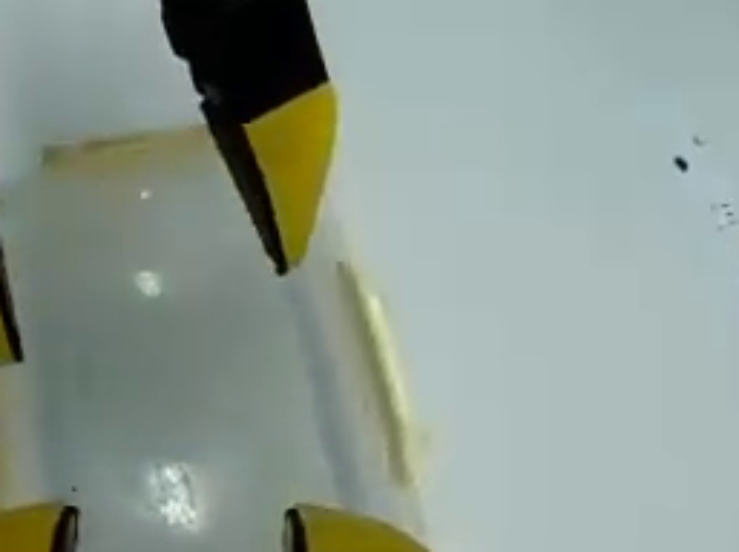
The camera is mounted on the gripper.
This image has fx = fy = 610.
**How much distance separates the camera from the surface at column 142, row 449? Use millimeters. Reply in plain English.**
From where the picture was taken, the surface at column 142, row 449 is about 203 millimeters away.

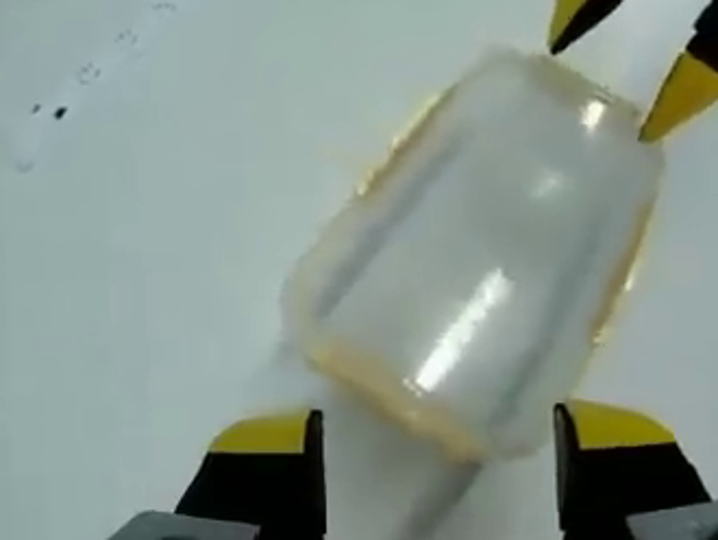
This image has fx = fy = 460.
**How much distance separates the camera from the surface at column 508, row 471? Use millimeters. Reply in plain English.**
From where the picture was taken, the surface at column 508, row 471 is about 202 millimeters away.

